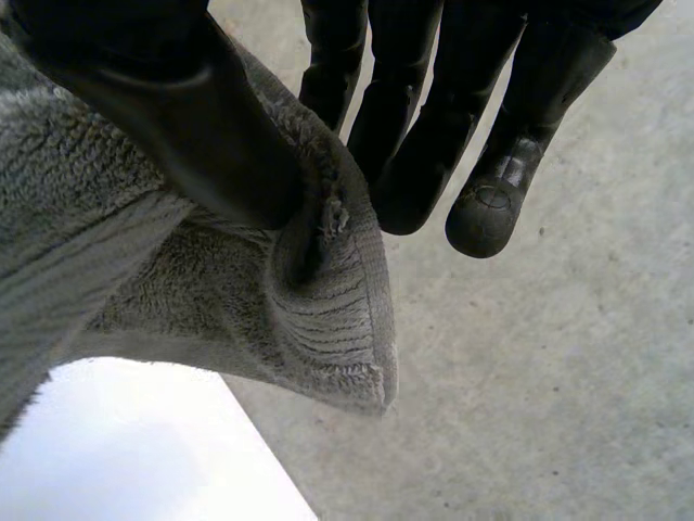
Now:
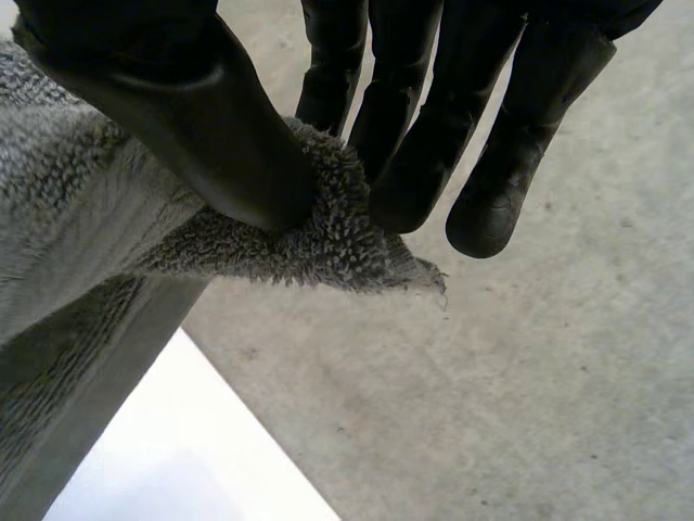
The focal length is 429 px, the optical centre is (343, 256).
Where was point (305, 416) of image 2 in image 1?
[285, 405]
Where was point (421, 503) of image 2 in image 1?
[387, 498]
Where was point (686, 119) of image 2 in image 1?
[683, 163]
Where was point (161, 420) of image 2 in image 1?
[147, 397]
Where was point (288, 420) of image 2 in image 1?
[269, 407]
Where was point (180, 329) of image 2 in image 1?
hidden
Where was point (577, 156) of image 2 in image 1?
[574, 186]
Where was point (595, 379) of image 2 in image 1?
[565, 401]
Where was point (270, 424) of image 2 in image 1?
[251, 410]
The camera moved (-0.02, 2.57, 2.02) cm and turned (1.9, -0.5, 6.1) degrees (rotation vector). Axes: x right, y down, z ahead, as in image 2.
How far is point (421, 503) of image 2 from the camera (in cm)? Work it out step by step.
Same point in image 1: (387, 498)
Lens distortion: small
With the camera's turn undone = (387, 498) rotated by (-1.9, 0.5, -6.1) degrees = (418, 511)
Disparity in y = 511 − 503 = 8 px, too small to triangulate
Depth by eye ≈ 69.5 cm
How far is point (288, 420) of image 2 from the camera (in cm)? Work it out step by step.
Same point in image 1: (269, 407)
Lens distortion: small
With the camera's turn undone = (269, 407) rotated by (-1.9, 0.5, -6.1) degrees = (289, 430)
Disparity in y = 430 − 420 = 10 px
Pixels from centre = 430 − 256 = 174 px
Depth = (focal length × move down − pixels from centre × move ahead) ÷ disparity = (429 × 2.57 − 174 × 2.02) ÷ 10 = (1102.53 − 351.48) ÷ 10 = 751.05 ÷ 10 = 75.1 cm
